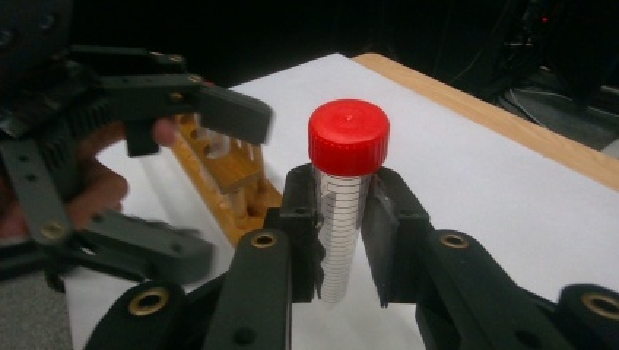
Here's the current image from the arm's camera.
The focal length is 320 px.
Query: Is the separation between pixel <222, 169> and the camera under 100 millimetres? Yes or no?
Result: no
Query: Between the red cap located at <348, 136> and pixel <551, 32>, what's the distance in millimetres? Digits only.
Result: 2169
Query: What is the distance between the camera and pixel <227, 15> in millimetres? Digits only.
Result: 1080
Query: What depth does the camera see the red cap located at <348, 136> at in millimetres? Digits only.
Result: 65
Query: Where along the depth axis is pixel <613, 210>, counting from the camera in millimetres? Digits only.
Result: 319
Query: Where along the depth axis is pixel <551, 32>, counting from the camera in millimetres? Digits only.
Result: 1660
